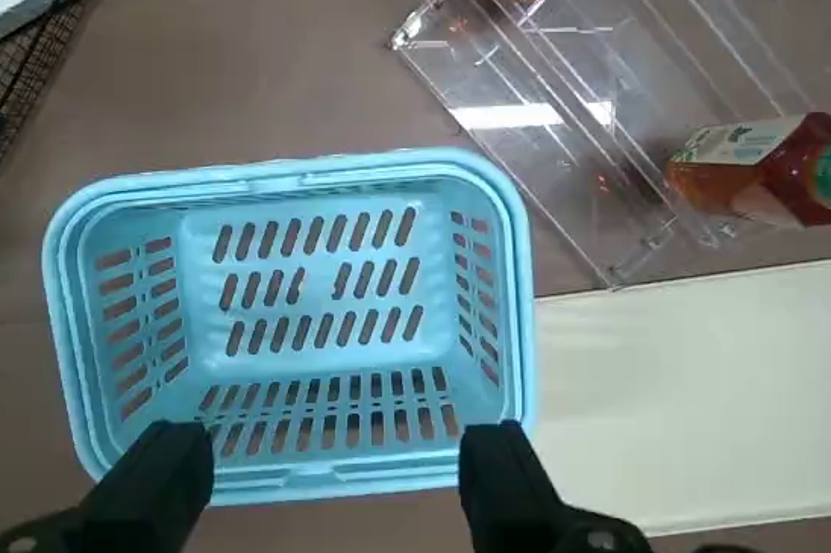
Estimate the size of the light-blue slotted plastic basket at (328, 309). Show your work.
Physical size ~ 31.7 cm
Opposite edges: (57, 350), (530, 309)
Size in pixels = sqrt((530 - 57)**2 + (350 - 309)**2) = 475 px
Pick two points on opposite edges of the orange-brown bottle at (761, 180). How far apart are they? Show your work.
Physical size ~ 6.7 cm
Opposite edges: (761, 121), (761, 220)
Size in pixels = 220 - 121 = 99 px
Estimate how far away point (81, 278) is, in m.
0.400
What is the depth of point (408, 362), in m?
0.567
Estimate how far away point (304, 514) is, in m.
0.604
